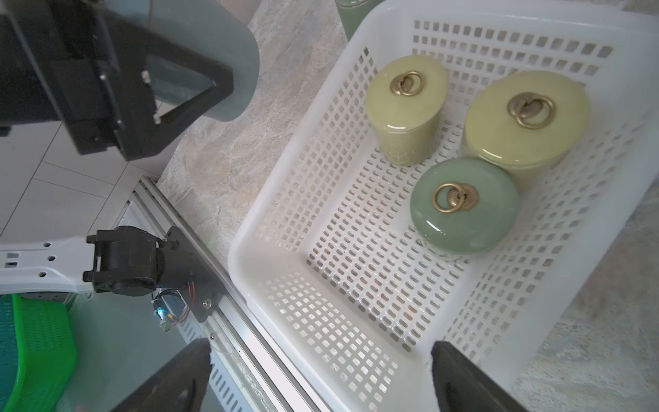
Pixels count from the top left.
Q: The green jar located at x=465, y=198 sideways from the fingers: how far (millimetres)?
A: right 118 millimetres
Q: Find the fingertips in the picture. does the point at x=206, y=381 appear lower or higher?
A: lower
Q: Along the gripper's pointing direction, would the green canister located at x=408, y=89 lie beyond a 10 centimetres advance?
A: yes
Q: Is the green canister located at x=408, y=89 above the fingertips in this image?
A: yes
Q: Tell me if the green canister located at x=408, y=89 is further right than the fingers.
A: yes
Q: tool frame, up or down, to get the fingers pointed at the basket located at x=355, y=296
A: down
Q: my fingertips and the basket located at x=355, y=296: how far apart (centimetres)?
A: approx. 22.5 centimetres
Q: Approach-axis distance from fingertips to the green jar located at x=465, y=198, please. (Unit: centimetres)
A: approx. 11.5 centimetres
